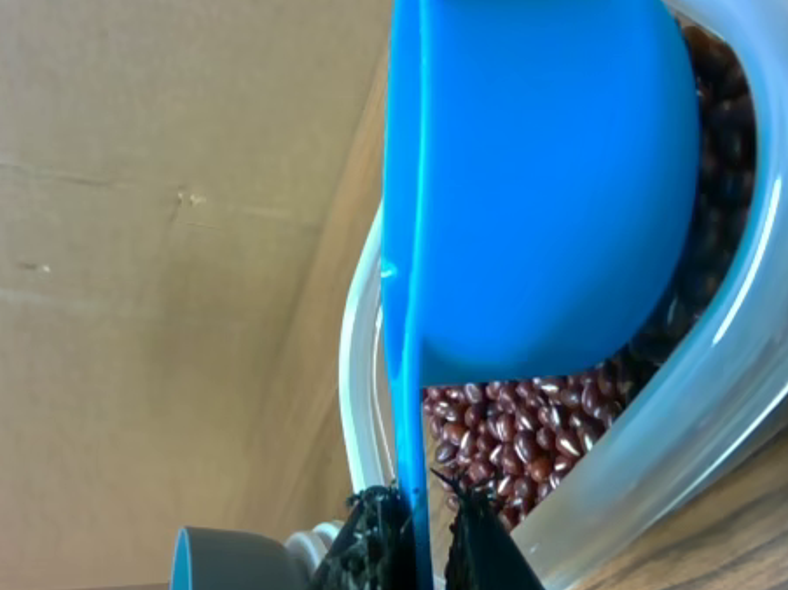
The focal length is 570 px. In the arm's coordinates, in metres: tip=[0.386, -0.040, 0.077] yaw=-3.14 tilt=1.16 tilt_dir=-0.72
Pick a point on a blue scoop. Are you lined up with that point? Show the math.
Blue scoop: pixel (542, 123)
Where the gripper would land if lowered vertically: (750, 494)
Error right in the image ≈ 0.032 m, ignoring height (the point only appears left of the landing spot because of the viewpoint)
Error up in the image ≈ 0.056 m
Image right, in the arm's axes = (cos(yaw), sin(yaw)) = (cos(-3.14), sin(-3.14)) = (-1.000, -0.002)
Image up, in the arm's axes = (-sin(yaw), cos(yaw)) = (0.002, -1.000)
Move = error right · image right + error up · image up = 0.032 · (-1.000, -0.002) + 0.056 · (0.002, -1.000) = (-0.032, -0.056) m
Goal = tip + move = (0.386, -0.040) + (-0.032, -0.056) = (0.354, -0.096) m
Distance to move = √((-0.032)² + (-0.056)²) = 0.064 m
Lined up (within 0.02 m)? 0.064 ≥ 0.02, so no
